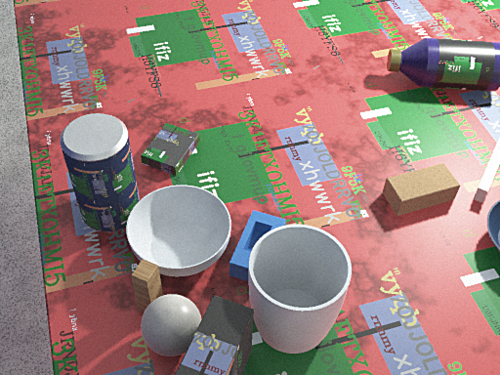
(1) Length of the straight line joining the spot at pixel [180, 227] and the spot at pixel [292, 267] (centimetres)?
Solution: 14.3
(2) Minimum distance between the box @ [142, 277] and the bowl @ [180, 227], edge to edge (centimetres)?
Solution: 1.1
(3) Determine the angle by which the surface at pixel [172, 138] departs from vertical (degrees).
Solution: 90
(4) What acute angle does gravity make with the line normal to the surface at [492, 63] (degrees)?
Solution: 46
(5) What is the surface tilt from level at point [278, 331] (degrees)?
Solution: 86
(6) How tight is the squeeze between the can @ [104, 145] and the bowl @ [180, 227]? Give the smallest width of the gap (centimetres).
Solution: 0.9
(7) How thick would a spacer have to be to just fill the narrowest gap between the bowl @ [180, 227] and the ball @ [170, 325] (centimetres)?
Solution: 2.6
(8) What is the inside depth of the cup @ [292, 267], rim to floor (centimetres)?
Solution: 9.5
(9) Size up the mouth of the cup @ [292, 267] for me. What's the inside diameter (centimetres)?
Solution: 8.4
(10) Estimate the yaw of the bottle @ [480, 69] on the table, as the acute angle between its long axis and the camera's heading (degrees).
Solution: 88
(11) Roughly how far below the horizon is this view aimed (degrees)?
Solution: 50
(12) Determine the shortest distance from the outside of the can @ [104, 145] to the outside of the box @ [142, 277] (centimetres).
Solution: 8.7
